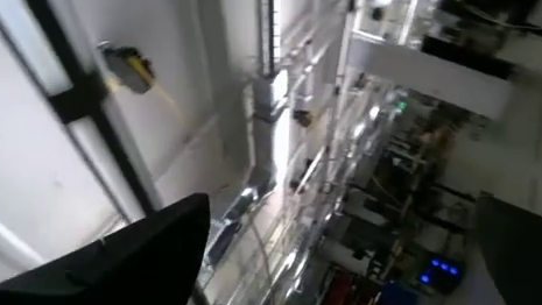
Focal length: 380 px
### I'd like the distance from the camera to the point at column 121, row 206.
6.2 feet

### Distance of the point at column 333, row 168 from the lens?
19.2 feet

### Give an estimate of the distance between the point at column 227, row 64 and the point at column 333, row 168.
9.3 feet

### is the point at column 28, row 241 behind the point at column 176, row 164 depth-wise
No

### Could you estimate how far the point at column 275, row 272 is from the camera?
18.4 feet

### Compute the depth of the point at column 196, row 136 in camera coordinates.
11.8 feet

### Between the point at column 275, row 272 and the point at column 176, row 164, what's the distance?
9.3 feet

